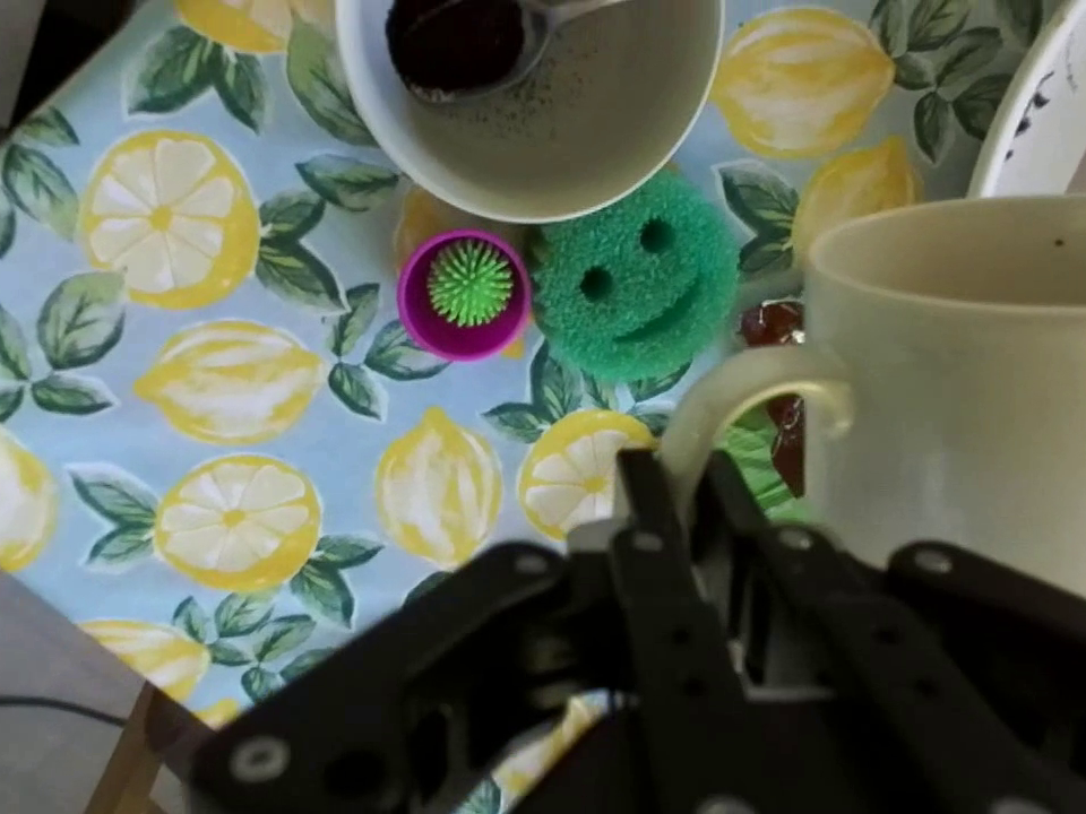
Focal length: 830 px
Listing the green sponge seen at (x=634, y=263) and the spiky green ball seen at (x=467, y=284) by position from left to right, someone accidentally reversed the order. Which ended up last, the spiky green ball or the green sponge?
The spiky green ball.
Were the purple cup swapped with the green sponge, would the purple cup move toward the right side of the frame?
Yes.
